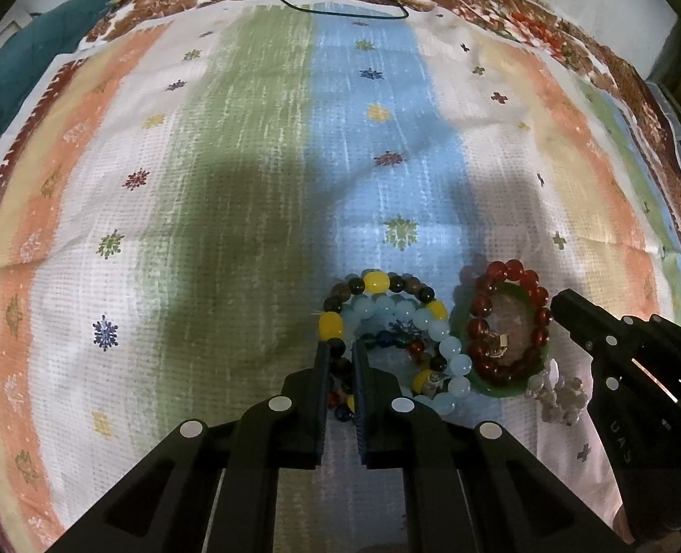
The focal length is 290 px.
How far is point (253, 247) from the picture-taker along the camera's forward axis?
0.16 m

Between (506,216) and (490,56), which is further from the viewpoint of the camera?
(490,56)

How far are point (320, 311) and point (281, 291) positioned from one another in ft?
0.08

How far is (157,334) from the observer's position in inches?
5.34

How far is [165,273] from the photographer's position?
5.77 inches

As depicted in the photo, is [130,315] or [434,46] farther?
[434,46]

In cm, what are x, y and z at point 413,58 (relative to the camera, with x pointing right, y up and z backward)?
(7.8, 23.6, -23.6)

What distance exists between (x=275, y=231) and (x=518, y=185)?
0.602 ft

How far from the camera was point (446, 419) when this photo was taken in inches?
5.49

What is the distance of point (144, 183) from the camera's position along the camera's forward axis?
0.537 feet

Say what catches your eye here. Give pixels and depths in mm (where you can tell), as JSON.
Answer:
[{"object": "teal cloth", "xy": [18, 76]}, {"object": "pale blue bead bracelet", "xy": [447, 346]}, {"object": "dark red bead bracelet", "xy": [482, 309]}, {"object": "black cord", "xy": [349, 14]}, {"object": "striped cloth", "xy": [241, 183], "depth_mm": 171}, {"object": "pale stone bracelet", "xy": [560, 400]}]

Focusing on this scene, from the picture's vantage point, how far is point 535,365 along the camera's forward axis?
0.14 meters

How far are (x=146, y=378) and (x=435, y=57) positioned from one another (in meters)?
0.39

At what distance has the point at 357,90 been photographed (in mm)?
208

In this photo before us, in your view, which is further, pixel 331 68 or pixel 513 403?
pixel 331 68

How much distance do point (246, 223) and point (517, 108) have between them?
0.29m

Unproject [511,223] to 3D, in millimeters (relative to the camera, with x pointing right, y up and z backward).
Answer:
(122, 38, -175)

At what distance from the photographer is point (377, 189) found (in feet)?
0.57
